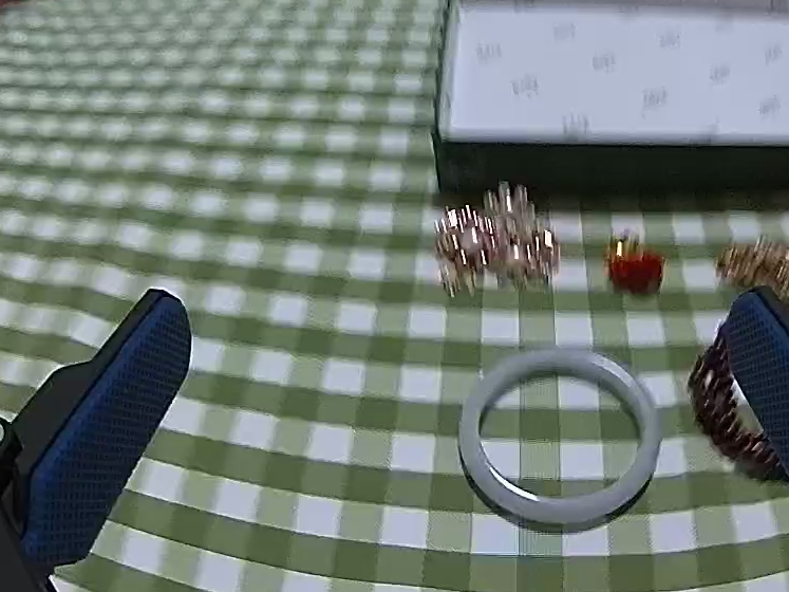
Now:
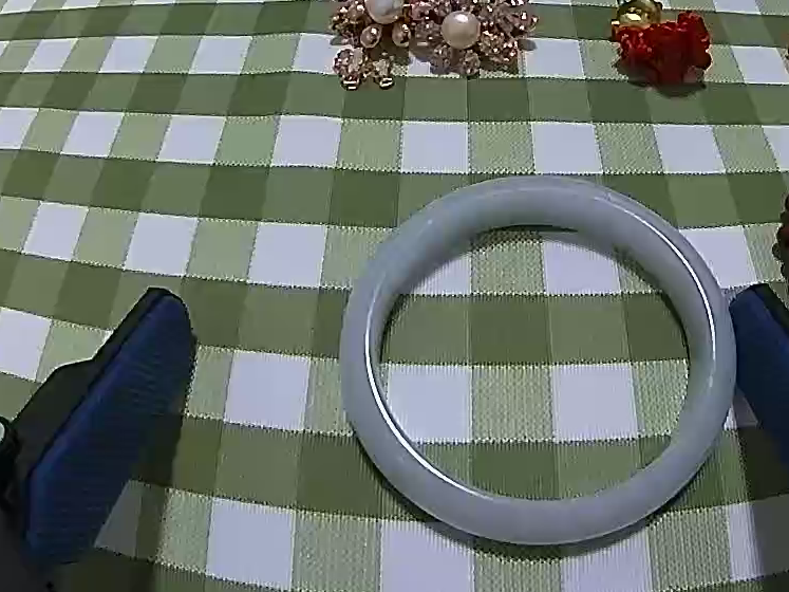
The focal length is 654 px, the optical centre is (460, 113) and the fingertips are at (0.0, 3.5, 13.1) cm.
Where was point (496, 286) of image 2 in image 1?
[533, 403]
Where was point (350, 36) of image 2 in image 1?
[449, 260]
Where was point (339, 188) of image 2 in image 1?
[447, 349]
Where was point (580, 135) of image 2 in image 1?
[582, 322]
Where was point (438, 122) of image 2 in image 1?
[502, 314]
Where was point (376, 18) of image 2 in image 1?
[464, 251]
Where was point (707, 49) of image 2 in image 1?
[662, 271]
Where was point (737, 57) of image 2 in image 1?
[684, 271]
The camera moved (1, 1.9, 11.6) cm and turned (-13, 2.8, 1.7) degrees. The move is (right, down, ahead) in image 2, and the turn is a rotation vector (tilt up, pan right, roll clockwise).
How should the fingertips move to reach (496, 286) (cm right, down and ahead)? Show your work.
In image 1: (533, 403)
Lens distortion: too large to triangulate
Estimated depth ≈ 12.1 cm
Right of the camera = (x - centre x) * depth / focal length = (496 - 460) * 12.1 / 654 = 0.7 cm
Down from the camera = (y - centre y) * depth / focal length = (286 - 113) * 12.1 / 654 = 3.2 cm
From the fingertips = (right, down, depth) - fingertips = (0.7, 3.2, 12.1) - (0.0, 3.5, 13.1) = (0.7, -0.3, -1.0) cm
Between the fingers? yes
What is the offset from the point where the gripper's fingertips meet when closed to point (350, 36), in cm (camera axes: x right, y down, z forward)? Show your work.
In image 1: (449, 260)
Lens distortion: small
Corrected for the turn = (449, 260) rotated by (13, -2.8, -1.7) degrees = (420, 110)
Parallax in y = 110 - 36 = 74 px
Pixels from centre = 110 - 113 = -3 px
Depth = (focal length * move down - pixels from centre * move ahead) / parallax = (654 * 1.9 - (-3) * 11.6) / 74 = (1242.6 - (-34.8)) / 74 = 1277.4 / 74 = 17.3 cm
Right of the camera = (x - centre x) * depth / focal length = (350 - 460) * 17.3 / 654 = -2.9 cm
Down from the camera = (y - centre y) * depth / focal length = (36 - 113) * 17.3 / 654 = -2.0 cm
From the fingertips = (right, down, depth) - fingertips = (-2.9, -2.0, 17.3) - (0.0, 3.5, 13.1) = (-2.9, -5.5, 4.2) cm
Between the fingers? no
